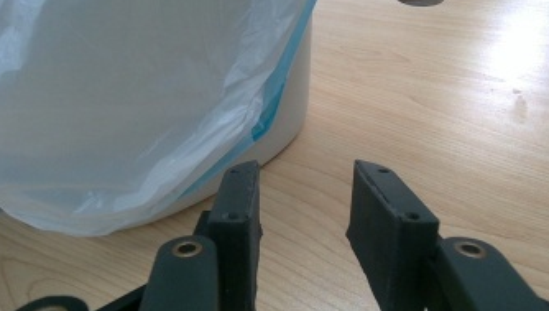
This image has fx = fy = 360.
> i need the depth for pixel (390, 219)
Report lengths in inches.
About 3.0 inches from the camera.
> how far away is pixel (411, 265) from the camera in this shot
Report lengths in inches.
3.0 inches, roughly.
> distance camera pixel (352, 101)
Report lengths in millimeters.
It's 269 millimeters away.
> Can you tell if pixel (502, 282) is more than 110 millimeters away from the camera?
no
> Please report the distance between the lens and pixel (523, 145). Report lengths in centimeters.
22.4 centimeters.
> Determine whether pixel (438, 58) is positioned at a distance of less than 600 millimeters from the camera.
yes
